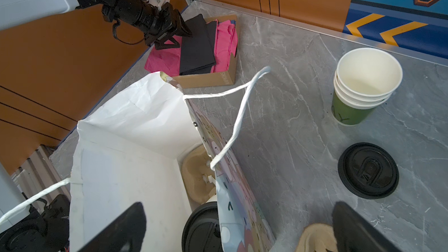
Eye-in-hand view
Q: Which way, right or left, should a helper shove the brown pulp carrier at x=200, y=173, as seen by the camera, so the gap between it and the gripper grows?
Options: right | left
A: left
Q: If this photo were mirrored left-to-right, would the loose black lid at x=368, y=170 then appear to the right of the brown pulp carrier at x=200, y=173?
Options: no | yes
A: no
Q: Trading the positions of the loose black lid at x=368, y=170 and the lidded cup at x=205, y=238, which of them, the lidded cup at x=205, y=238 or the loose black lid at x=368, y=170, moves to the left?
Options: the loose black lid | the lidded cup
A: the loose black lid
